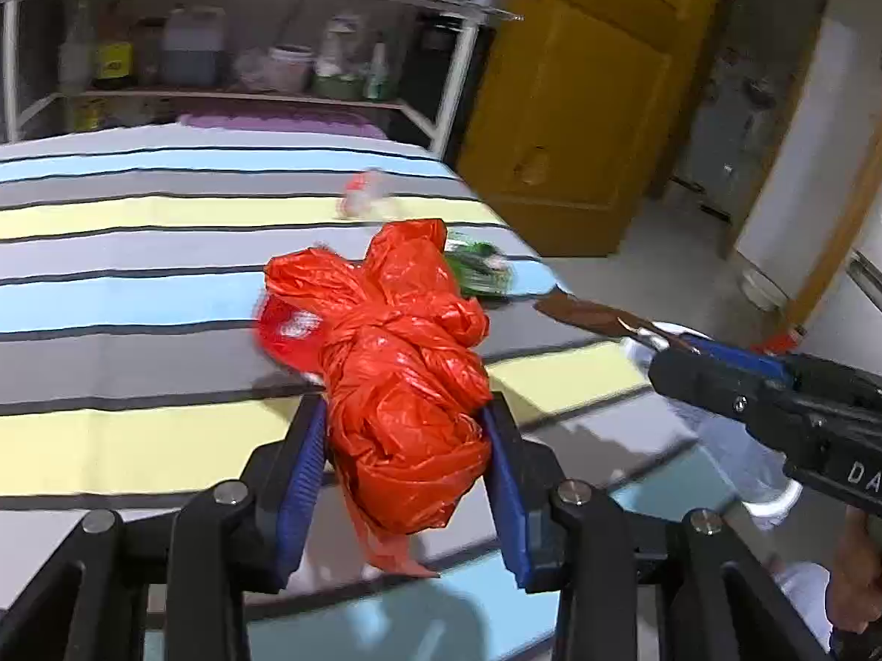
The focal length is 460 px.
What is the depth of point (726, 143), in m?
2.739
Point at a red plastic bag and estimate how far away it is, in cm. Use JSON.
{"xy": [404, 381], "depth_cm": 10.8}
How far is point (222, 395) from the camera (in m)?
0.201
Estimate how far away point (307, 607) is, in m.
0.132
